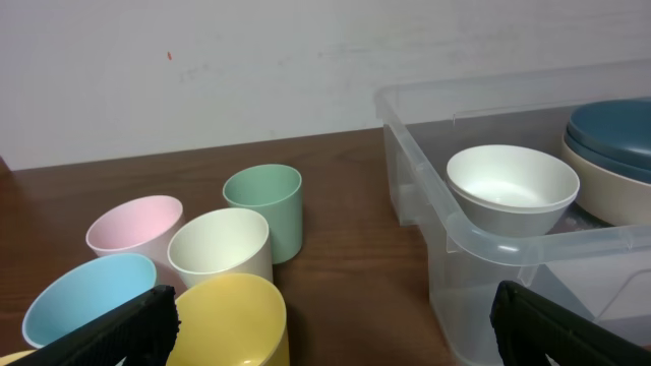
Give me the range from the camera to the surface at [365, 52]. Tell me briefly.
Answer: I'd say 53 cm.
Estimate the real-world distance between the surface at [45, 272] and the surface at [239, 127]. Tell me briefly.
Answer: Straight line: 34 cm.
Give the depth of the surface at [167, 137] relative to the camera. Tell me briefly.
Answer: I'd estimate 59 cm.
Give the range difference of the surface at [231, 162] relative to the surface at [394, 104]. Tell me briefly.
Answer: I'd say 18 cm.
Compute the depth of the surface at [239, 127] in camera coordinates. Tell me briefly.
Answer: I'd say 59 cm.
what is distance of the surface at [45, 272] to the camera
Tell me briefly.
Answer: Approximately 36 cm.
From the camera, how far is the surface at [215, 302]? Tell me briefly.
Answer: Its depth is about 22 cm.
